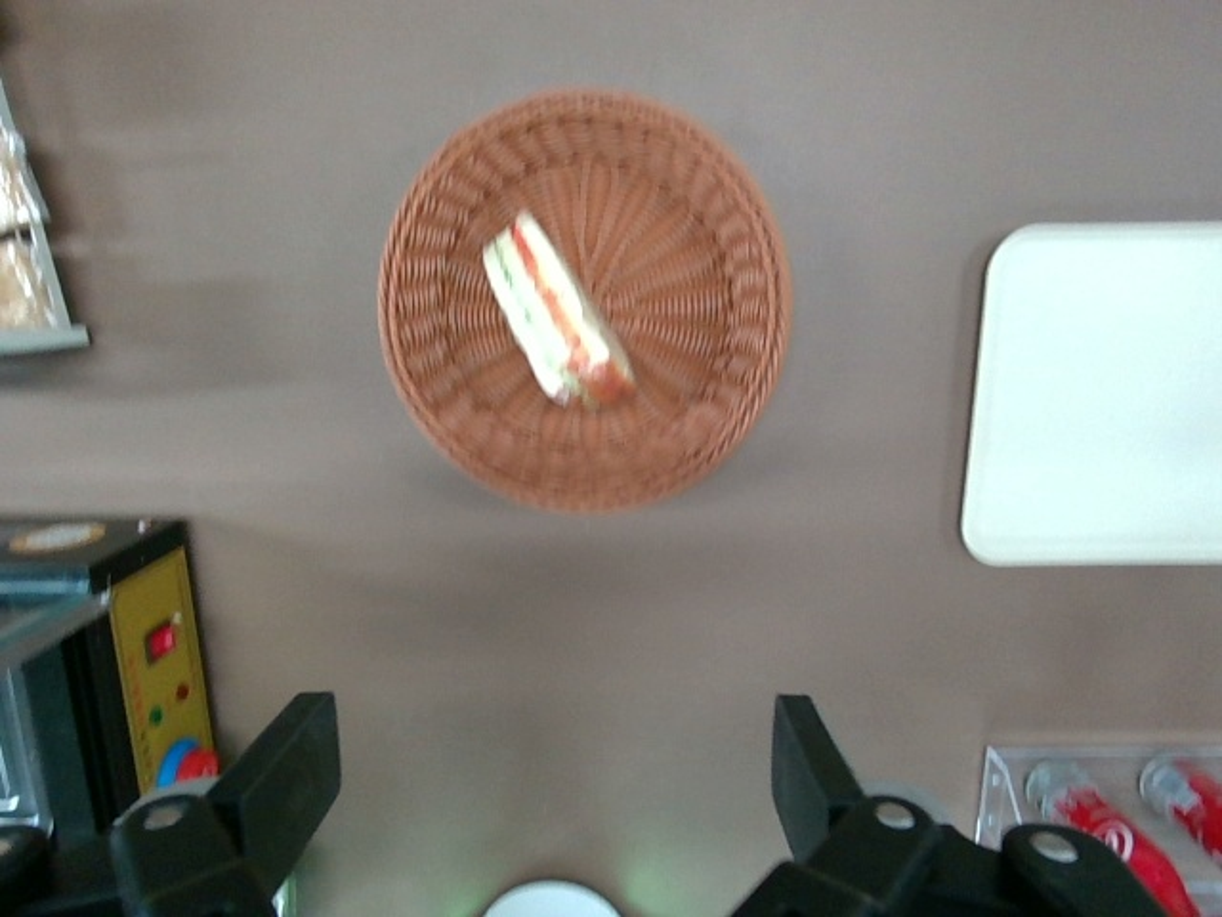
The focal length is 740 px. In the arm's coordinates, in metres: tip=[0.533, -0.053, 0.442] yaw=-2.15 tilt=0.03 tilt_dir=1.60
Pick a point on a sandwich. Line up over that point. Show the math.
Sandwich: pixel (552, 308)
Spot straight below the gripper: (613, 433)
Error right in the picture: about -0.039 m
Error up in the picture: about 0.096 m
Picture right, in the arm's axes = (cos(yaw), sin(yaw)) = (cos(-2.15), sin(-2.15)) = (-0.547, -0.837)
Picture up, in the arm's axes = (-sin(yaw), cos(yaw)) = (0.837, -0.547)
Move = error right * picture right + error up * picture up = -0.039 * (-0.547, -0.837) + 0.096 * (0.837, -0.547) = (0.102, -0.020) m
Target = tip + move = (0.533, -0.053) + (0.102, -0.020) = (0.635, -0.073) m
Distance to move = sqrt(0.102^2 + (-0.020)^2) = 0.104 m
Lined up before the move (within 0.02 m)? 0.104 >= 0.02, so no
